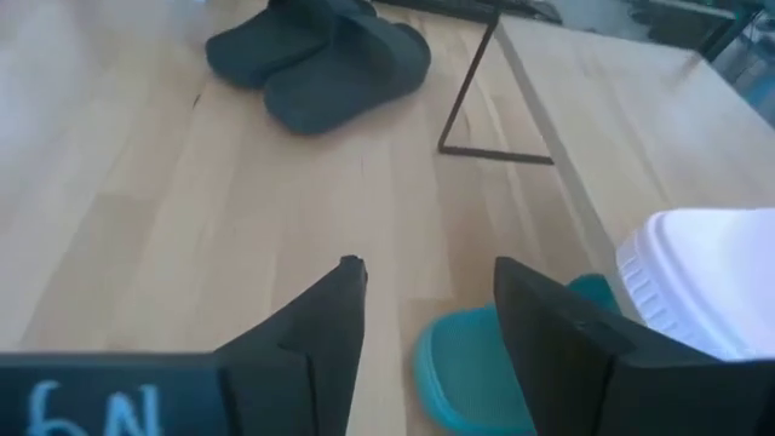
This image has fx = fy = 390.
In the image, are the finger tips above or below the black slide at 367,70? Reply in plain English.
In the image, the finger tips are below the black slide at 367,70.
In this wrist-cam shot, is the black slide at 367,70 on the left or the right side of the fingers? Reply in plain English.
To center on the black slide at 367,70, the arm must translate left.
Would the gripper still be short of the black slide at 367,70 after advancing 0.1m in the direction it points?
yes
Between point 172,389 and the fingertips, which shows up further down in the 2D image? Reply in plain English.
In the 2D image, point 172,389 appears further down.
